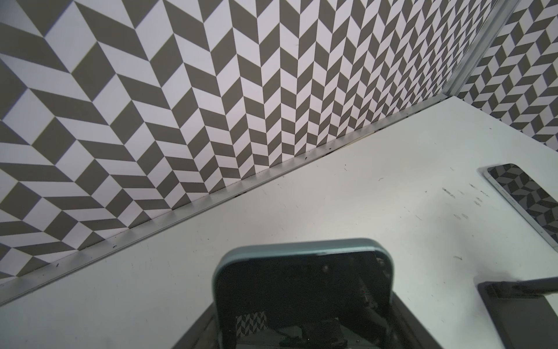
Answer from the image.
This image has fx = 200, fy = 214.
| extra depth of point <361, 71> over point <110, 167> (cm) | 12.4 |
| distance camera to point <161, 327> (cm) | 18.3 |
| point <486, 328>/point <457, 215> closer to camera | point <486, 328> |
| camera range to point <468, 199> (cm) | 30.7 |
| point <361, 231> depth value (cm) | 25.7 |
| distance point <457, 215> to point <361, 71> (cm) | 24.9 |
